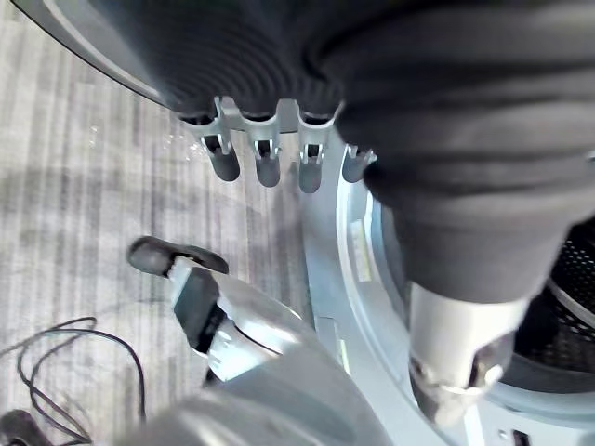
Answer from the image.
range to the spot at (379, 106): 5.4 centimetres
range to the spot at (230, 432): 12.2 centimetres
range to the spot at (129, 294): 54.0 centimetres
